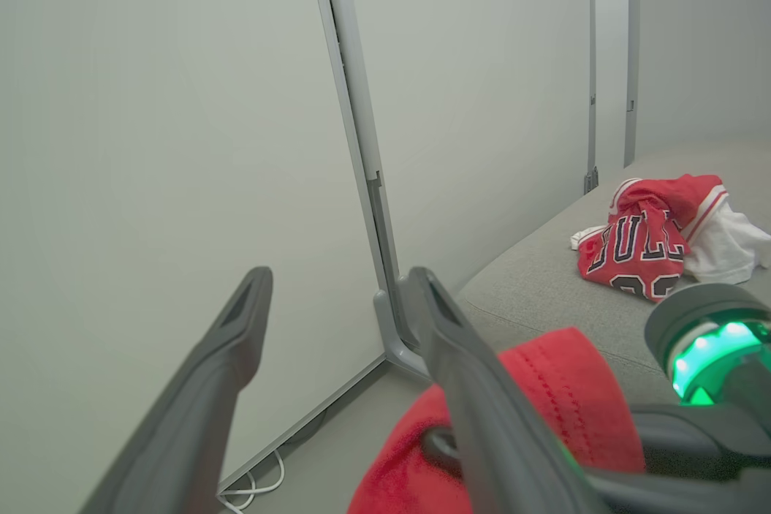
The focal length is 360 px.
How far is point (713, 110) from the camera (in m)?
1.05
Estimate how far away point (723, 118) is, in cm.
104.0
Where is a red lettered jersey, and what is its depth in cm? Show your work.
Location: (631, 254)
Opposite edges: (613, 287), (676, 179)
Span in pixels = √((676 − 613)² + (287 − 179)²) = 125 px
Physical span ≈ 14.2 cm
Distance from the camera = focal length × physical span / span in pixels = 360 × 14.2 / 125 = 40.9 cm
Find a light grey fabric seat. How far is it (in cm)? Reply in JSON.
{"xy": [528, 297], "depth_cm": 49.3}
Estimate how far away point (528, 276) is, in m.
0.53
